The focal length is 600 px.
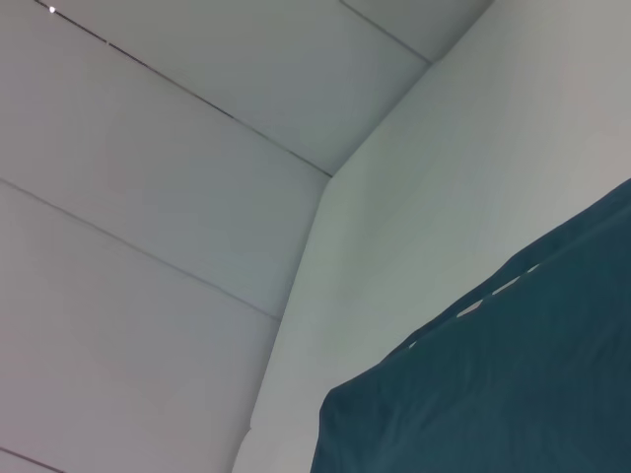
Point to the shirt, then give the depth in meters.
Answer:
(513, 395), 0.440 meters

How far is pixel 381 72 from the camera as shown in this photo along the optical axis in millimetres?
1111

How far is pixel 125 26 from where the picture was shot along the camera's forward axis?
3.911ft

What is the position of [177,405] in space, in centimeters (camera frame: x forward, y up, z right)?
(100.3, -27.9, -24.0)

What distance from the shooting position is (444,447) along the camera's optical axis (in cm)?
48.5

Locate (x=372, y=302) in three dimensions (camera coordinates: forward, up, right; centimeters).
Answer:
(77.8, -8.3, 6.6)

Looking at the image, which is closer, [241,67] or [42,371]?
[42,371]

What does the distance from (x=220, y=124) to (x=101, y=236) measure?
0.370 meters

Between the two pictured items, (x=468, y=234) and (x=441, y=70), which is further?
(x=441, y=70)

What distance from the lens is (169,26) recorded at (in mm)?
1163

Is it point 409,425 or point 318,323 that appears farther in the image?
point 318,323

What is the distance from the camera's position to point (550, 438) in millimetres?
387

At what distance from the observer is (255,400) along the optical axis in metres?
1.063

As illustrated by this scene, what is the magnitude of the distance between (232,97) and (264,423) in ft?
2.224

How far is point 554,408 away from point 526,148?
29.9 centimetres

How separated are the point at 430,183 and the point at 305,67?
0.465 metres

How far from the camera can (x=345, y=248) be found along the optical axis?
3.275 ft

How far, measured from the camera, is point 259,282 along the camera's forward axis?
1.187 m
